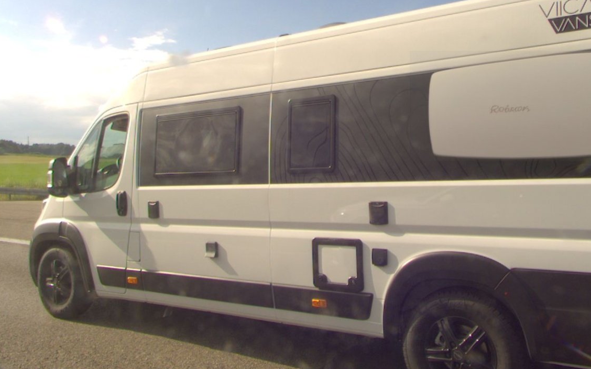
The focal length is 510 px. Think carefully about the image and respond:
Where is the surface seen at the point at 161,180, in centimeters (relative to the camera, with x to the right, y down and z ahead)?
(-116, -4, 444)

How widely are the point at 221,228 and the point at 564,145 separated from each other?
2.49m

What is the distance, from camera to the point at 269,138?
3806 mm

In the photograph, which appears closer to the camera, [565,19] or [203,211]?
[565,19]

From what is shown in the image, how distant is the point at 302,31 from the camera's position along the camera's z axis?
3.64 metres

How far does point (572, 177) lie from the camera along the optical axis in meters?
2.73

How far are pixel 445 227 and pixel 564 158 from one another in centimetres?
76

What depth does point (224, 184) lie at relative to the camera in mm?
4044

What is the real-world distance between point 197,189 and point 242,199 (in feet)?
1.57

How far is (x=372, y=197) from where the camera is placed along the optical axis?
3.36 meters

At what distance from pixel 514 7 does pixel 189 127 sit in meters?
2.97

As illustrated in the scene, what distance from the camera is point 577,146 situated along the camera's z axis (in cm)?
273

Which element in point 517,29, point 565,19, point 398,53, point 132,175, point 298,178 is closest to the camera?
point 565,19

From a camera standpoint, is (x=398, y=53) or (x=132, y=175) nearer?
(x=398, y=53)

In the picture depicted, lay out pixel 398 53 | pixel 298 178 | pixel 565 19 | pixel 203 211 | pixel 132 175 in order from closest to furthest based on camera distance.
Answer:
pixel 565 19
pixel 398 53
pixel 298 178
pixel 203 211
pixel 132 175

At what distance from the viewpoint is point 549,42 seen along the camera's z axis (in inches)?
112

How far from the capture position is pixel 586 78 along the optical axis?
8.87ft

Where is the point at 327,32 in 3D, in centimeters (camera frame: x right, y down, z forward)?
(23, -105, 367)

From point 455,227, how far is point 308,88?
4.53ft

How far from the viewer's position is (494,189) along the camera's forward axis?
2.96 metres

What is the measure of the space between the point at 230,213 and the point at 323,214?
83 cm

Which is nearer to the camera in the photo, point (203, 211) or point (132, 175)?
point (203, 211)

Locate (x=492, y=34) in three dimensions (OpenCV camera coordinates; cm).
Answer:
(117, -86, 303)
